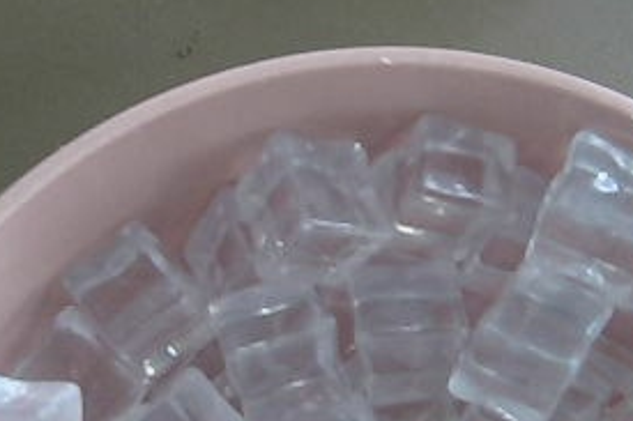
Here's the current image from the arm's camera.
The ice at pixel [141, 302] has a width of 0.027 meters.
